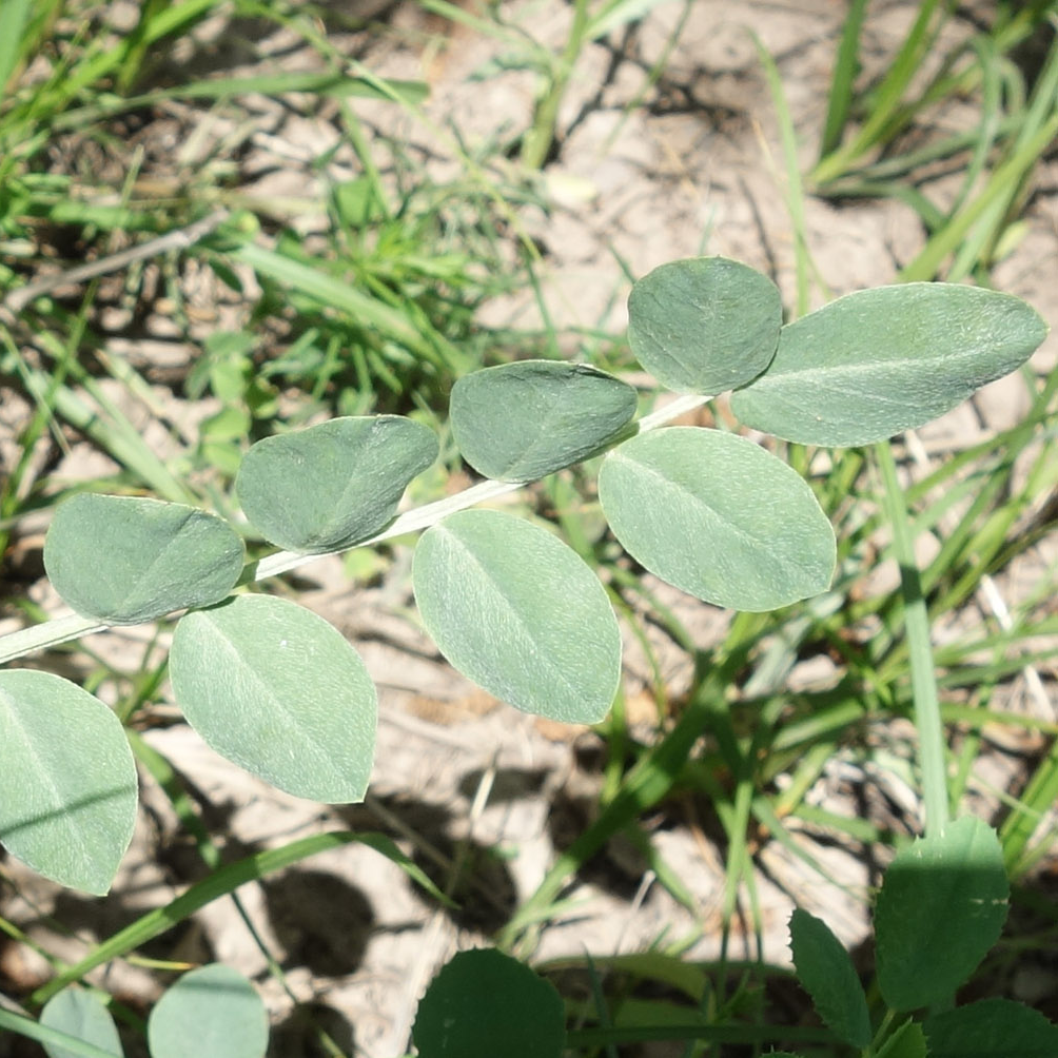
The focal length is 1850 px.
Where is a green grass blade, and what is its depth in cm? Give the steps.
Location: (226, 888)
Opposite edges: (31, 997), (391, 839)
Span in the image = √((391 - 31)² + (997 - 839)²) = 393 px
Real span ≈ 4.8 cm
Distance from the camera = focal length × real span / span in the image = 1850 × 4.8 / 393 = 22.6 cm
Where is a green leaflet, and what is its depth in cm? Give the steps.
Location: (888, 361)
Opposite edges: (733, 410), (1037, 315)
Span in the image = √((1037 - 733)² + (410 - 315)²) = 318 px
Real span ≈ 2.8 cm
Distance from the camera = focal length × real span / span in the image = 1850 × 2.8 / 318 = 16.3 cm
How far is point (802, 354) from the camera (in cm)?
16.8
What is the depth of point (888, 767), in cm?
29.9
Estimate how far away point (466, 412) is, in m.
0.164
